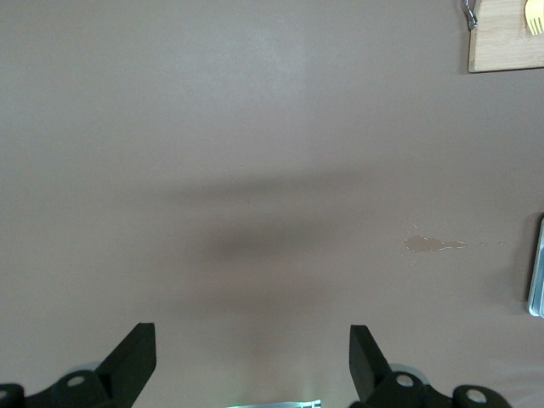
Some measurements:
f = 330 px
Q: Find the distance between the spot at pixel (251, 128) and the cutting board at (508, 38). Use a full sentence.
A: Taking depth into account, the spot at pixel (251, 128) and the cutting board at (508, 38) are 408 mm apart.
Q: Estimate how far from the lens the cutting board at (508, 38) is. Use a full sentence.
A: Looking through the camera, the cutting board at (508, 38) is about 488 mm away.
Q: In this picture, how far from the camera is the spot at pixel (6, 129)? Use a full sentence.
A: From the lens, the spot at pixel (6, 129) is about 493 mm away.
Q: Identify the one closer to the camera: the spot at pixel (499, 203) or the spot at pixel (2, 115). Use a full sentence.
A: The spot at pixel (499, 203) and the spot at pixel (2, 115) differ in depth, and the closer of them is the spot at pixel (2, 115).
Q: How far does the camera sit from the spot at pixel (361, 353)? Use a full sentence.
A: The distance between the lens and the spot at pixel (361, 353) is 127 mm.
